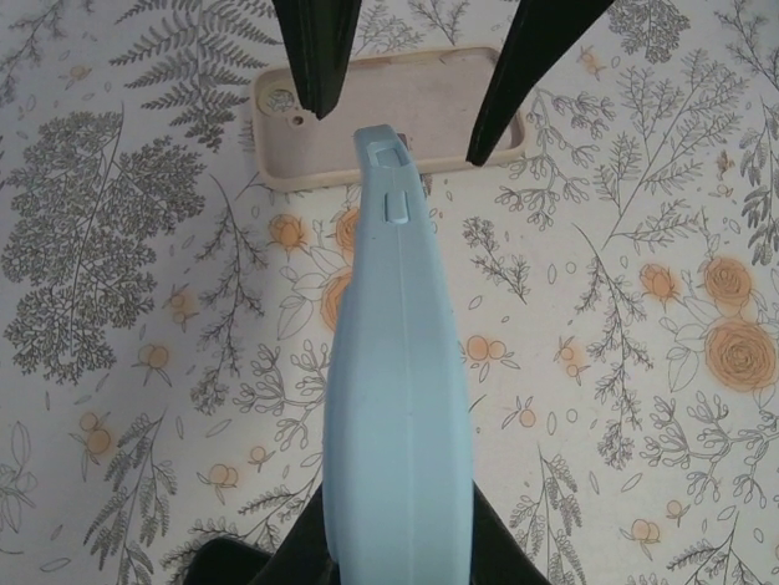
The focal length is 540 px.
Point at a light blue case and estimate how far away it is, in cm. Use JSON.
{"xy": [398, 438], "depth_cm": 6.4}
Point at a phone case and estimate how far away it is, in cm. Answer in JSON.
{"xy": [413, 92], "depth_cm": 31.6}
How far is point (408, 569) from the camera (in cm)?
6.1
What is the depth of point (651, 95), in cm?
32.6
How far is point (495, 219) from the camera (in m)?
0.298
